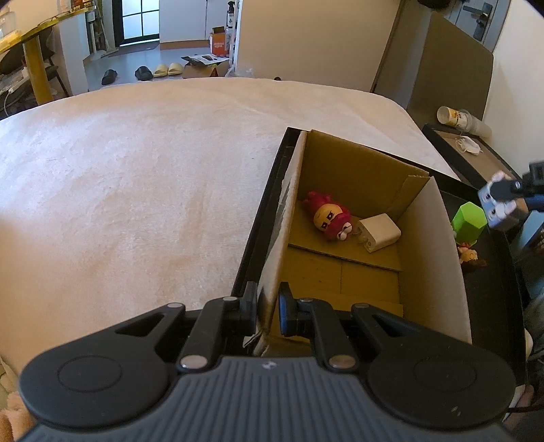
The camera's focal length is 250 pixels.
| 3D dist pixel (219,143) to the bed located at (136,169) | 5.1 inches |
| the white charger located at (379,232)–pixel (316,155) distance | 4.2 inches |
| depth reading for the red doll located at (328,216) | 9.6 inches |
| range to the bed located at (136,169) | 12.2 inches |
